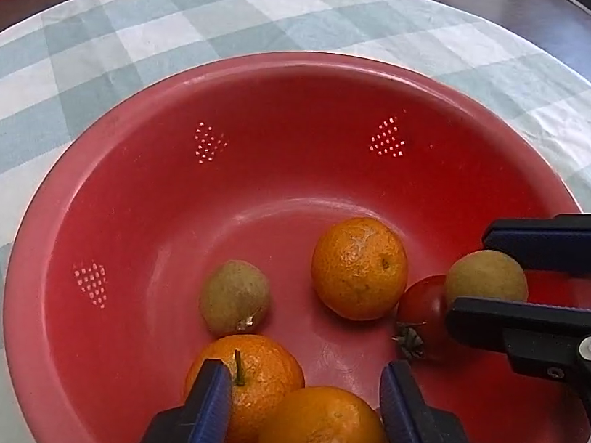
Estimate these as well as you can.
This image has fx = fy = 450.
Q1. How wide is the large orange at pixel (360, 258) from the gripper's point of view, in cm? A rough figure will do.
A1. Best guess: 4 centimetres.

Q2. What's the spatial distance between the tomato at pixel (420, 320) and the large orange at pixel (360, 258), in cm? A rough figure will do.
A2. approx 3 centimetres

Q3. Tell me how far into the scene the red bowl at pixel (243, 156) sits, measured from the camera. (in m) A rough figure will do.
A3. 0.20 metres.

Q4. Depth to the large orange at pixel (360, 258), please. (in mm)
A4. Around 159 millimetres.

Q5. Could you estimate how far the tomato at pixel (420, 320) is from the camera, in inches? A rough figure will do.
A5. The depth is 6 inches.

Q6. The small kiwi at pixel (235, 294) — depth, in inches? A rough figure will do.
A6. 6 inches from the camera.

